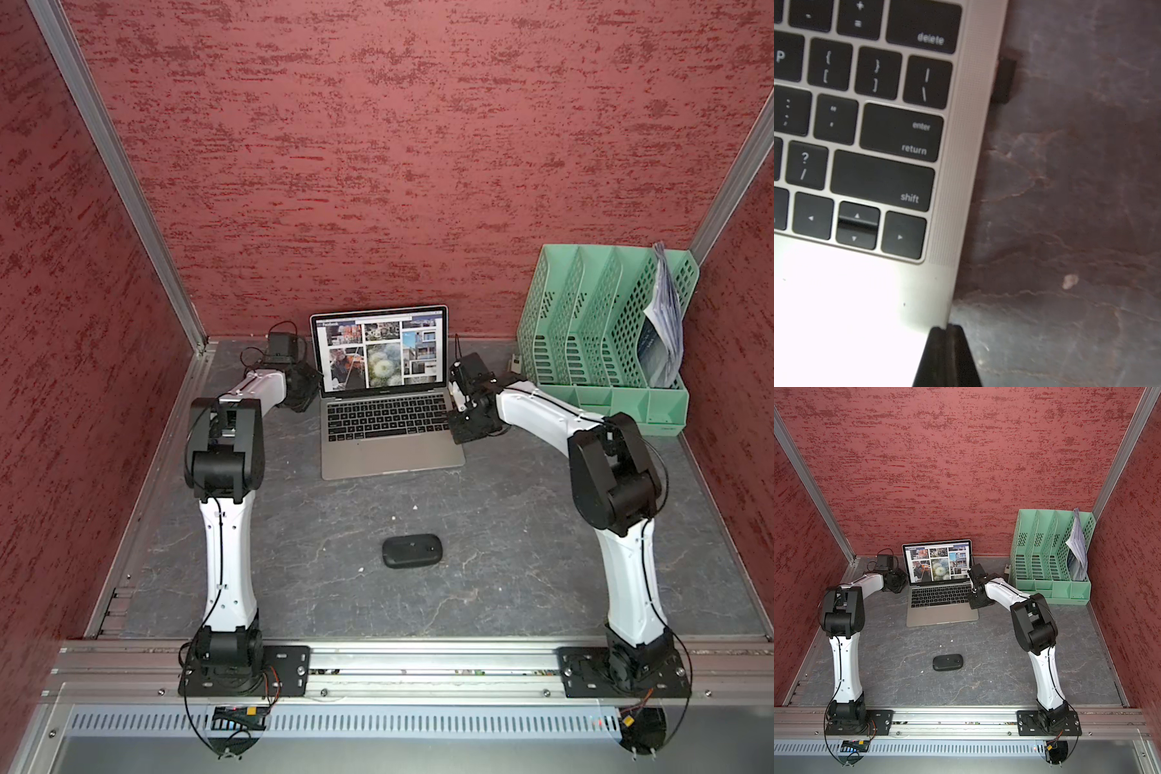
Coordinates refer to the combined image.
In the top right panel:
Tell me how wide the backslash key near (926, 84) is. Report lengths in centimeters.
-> 1.6 cm
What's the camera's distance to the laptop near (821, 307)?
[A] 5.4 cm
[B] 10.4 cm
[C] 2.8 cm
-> [B]
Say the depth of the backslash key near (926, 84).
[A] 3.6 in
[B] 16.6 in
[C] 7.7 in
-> [A]
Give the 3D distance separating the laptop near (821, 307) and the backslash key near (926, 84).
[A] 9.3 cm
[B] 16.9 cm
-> [A]
